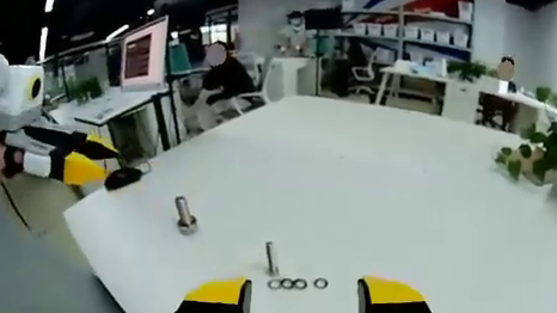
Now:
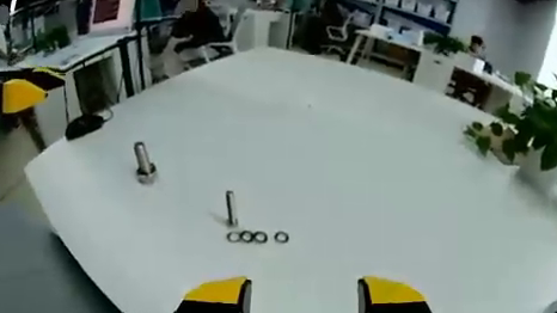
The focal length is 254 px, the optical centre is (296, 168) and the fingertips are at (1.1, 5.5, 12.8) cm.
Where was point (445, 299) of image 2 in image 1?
out of view
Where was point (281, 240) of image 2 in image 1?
[321, 286]
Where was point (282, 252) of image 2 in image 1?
[321, 297]
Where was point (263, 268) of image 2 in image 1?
[302, 310]
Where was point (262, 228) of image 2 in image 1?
[302, 276]
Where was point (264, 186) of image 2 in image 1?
[303, 235]
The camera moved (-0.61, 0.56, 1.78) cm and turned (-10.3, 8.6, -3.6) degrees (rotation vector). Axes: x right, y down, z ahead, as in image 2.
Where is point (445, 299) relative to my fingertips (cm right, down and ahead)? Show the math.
In image 1: out of view, so can't triangulate
Depth ≈ 25.6 cm
Right of the camera ≈ 19.4 cm
Down from the camera ≈ 17.0 cm
Offset = (right, down, depth) - fingertips = (19.4, 17.0, 25.6) - (1.1, 5.5, 12.8) = (18.3, 11.5, 12.8) cm
Between the fingers? no
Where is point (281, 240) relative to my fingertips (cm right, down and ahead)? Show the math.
In image 1: (321, 286)
Lens distortion: small
With the camera's turn undone = (321, 286) rotated by (10.3, -8.6, 3.6) degrees = (277, 234)
Disparity in y = 234 - 240 = -6 px, too small to triangulate
Depth ≈ 31.6 cm
Right of the camera ≈ -1.8 cm
Down from the camera ≈ 9.1 cm
Offset = (right, down, depth) - fingertips = (-1.8, 9.1, 31.6) - (1.1, 5.5, 12.8) = (-2.9, 3.6, 18.8) cm
Between the fingers? no
